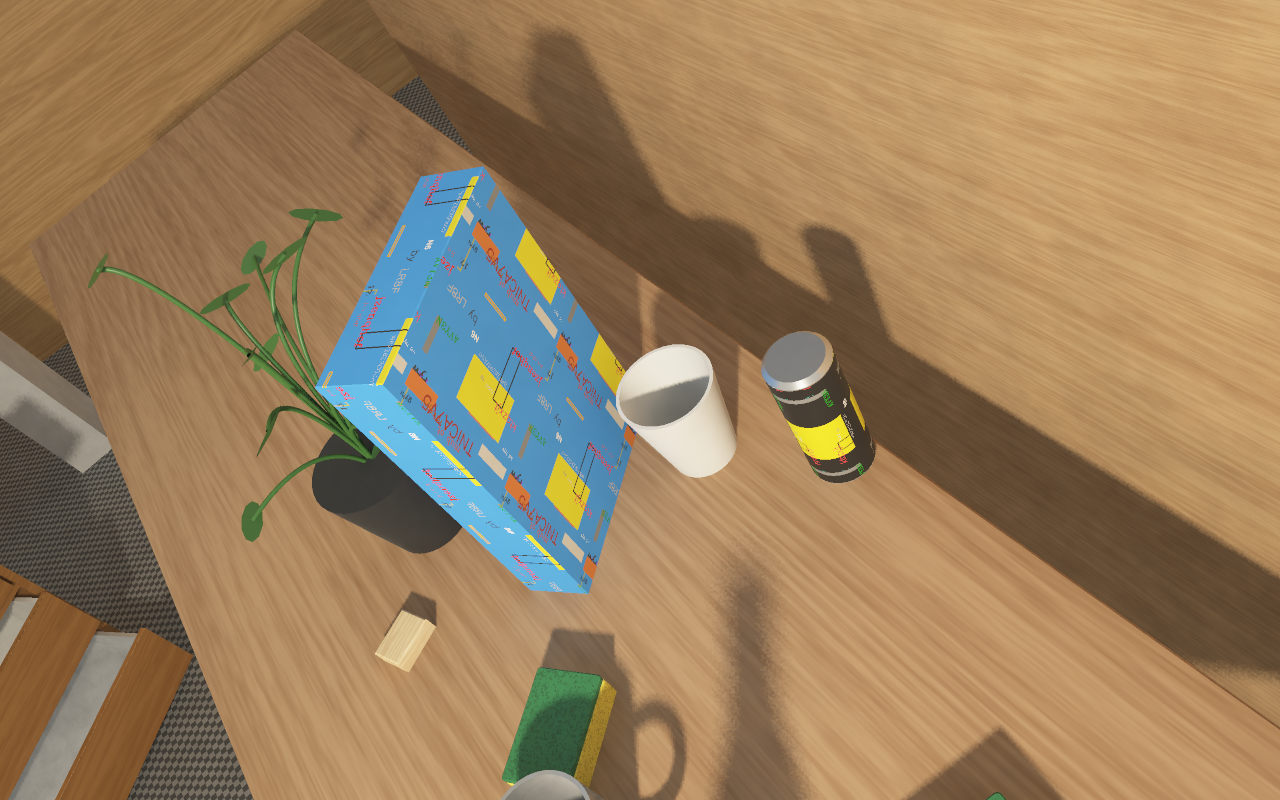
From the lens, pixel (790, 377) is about 73.6 cm away.
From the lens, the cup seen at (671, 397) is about 89.7 cm away.
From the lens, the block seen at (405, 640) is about 89.3 cm away.
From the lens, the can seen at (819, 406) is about 74.8 cm away.
